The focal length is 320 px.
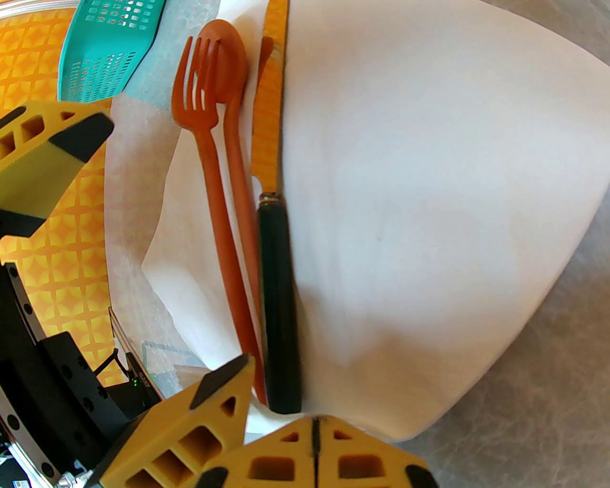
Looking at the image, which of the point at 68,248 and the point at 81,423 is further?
the point at 68,248

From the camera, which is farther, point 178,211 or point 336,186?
point 178,211

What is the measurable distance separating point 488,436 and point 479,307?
0.120 feet

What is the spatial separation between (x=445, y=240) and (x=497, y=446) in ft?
0.188

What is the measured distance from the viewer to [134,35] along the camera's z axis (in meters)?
0.221

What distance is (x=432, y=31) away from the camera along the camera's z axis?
0.061m

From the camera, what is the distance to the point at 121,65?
25.9 cm

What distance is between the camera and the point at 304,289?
0.107 meters

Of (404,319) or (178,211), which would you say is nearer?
(404,319)

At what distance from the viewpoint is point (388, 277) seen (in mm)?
82

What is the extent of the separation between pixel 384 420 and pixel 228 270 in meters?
0.080

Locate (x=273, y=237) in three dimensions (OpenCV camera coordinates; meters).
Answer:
(-0.012, -0.008, 0.108)

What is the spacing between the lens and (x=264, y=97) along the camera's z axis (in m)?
0.108

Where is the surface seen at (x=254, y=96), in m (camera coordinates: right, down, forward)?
(-0.022, -0.067, 0.116)

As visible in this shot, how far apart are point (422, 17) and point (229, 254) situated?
10.8 centimetres

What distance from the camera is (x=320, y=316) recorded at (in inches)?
4.04

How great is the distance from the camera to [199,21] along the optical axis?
159mm

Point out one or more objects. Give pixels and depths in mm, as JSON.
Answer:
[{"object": "orange plastic fork", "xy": [207, 157], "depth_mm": 122}]
